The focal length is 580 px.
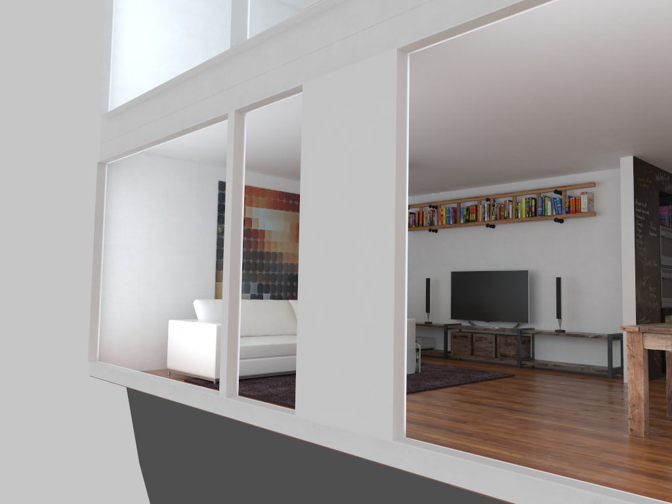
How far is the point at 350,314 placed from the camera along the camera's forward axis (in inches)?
130

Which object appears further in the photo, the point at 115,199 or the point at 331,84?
the point at 115,199

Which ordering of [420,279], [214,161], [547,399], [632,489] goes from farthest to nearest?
[420,279], [214,161], [547,399], [632,489]

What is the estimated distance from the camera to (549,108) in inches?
193

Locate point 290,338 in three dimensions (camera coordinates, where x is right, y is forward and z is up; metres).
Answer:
(-0.50, 6.43, -0.96)

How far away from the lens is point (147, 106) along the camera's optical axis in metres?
5.57

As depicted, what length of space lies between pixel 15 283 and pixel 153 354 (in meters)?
1.95

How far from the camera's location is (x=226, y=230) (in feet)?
14.0

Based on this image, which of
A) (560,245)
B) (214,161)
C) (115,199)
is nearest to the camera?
(115,199)

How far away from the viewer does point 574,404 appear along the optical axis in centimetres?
503

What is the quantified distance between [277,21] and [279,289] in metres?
3.76

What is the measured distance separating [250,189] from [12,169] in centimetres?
286

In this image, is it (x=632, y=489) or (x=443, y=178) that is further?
(x=443, y=178)

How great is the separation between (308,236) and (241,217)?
2.92 feet

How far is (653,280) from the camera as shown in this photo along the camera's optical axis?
6757mm

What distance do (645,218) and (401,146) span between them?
4.73 meters

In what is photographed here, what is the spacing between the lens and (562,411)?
471 centimetres

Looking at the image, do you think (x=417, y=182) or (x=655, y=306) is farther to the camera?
(x=417, y=182)

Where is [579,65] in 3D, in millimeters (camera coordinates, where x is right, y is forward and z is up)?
(1664, 3973, 1275)

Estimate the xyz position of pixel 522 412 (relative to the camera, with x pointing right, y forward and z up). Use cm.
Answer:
(149, 465, -128)

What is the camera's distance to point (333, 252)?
135 inches

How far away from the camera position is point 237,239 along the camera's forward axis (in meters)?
4.26

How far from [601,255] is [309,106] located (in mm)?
5027
